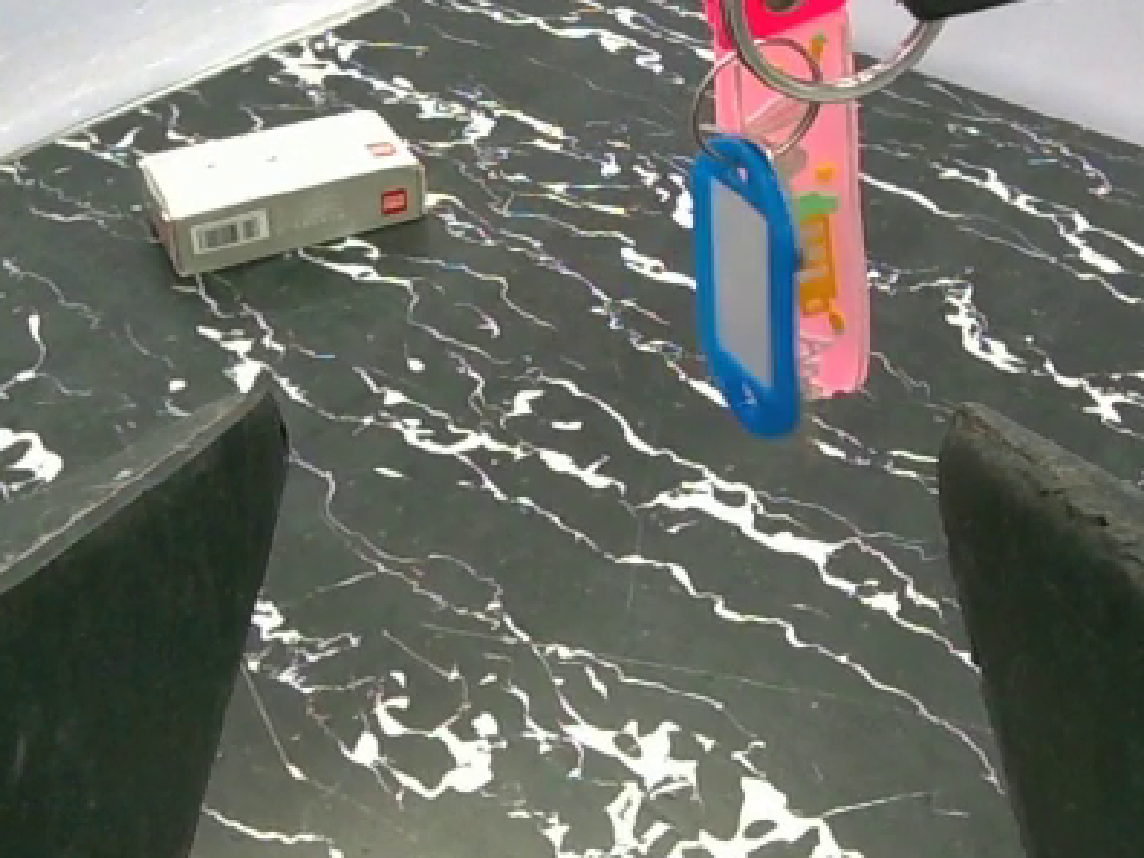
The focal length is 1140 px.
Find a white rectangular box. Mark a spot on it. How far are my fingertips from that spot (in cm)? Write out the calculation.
Where the fingertips would meet: at (603, 435), depth ≈ 14.9 cm
White rectangular box: at (264, 195), depth ≈ 48.4 cm
Forward = object depth − fingertip depth = 48.4 − 14.9 = 33.5 cm
Right of the fingertips ≈ -14.9 cm
Down from the fingertips ≈ -6.0 cm
Straight-line distance = √(forward² + right² + down²) = √(33.5² + (-14.9)² + (-6.0)²) = 37.2 cm
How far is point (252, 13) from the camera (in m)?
0.678
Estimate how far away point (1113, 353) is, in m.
0.492
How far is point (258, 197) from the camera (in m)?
0.483
